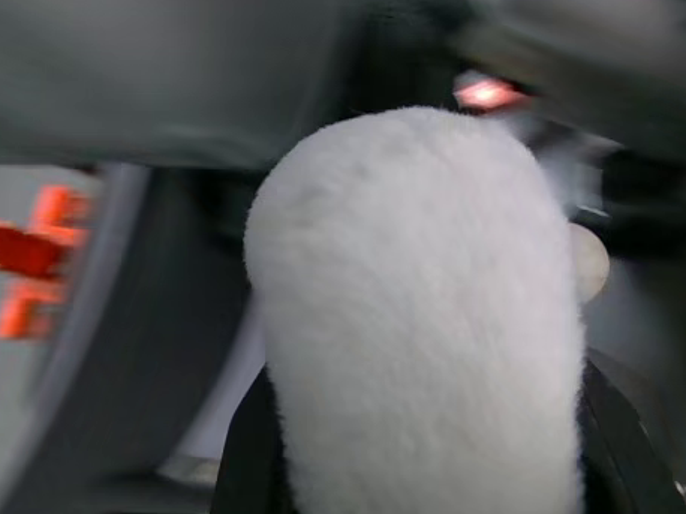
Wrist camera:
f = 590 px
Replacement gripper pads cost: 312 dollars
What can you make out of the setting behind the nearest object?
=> It's a blurry, cluttered area of dark and grey shapes, too unclear to identify.
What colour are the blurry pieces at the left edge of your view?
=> Orange-red
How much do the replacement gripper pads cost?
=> The replacement gripper pads cost 312 dollars.
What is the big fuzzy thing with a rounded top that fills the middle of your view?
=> It looks like a piece of soft, plush material, perhaps a fluffy cover or toy.
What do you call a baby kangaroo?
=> A joey
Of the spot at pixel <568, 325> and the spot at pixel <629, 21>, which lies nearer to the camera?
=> spot at pixel <568, 325>
